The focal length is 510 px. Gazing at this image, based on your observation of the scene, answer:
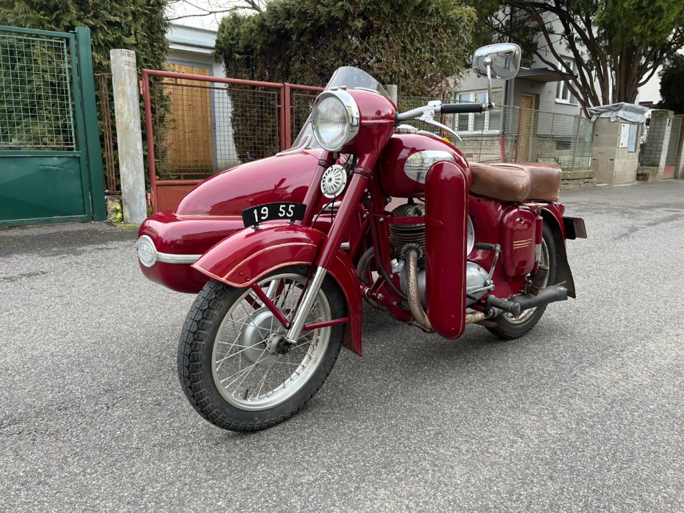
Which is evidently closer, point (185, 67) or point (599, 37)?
point (185, 67)

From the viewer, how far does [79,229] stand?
20.1 feet

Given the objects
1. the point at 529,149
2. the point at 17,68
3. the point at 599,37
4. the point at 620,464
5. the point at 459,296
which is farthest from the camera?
the point at 599,37

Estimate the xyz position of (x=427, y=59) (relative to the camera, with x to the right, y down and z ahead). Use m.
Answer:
(1.48, -3.42, 8.88)

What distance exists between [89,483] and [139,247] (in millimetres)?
1154

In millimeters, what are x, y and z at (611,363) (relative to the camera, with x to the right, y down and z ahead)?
(1513, 602, 2875)

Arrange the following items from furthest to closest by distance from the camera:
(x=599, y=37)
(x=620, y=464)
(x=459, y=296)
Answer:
(x=599, y=37) → (x=459, y=296) → (x=620, y=464)

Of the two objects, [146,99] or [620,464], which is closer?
[620,464]

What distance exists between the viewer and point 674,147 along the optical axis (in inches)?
676

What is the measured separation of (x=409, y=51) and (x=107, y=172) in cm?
523

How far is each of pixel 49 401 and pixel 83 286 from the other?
192 centimetres

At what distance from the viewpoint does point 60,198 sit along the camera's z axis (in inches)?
243

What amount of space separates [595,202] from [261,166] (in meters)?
9.33

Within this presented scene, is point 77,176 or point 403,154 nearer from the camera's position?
point 403,154

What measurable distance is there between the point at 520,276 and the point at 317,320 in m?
1.34

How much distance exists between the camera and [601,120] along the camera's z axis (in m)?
13.8

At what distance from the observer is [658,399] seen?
2492mm

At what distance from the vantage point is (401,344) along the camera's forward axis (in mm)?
3092

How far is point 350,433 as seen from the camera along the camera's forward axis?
2.15 m

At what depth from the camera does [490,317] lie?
285 centimetres

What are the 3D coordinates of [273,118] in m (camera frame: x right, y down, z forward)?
(-0.97, -1.96, 7.29)

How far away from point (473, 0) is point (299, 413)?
637 inches

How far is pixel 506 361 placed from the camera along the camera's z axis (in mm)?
2887
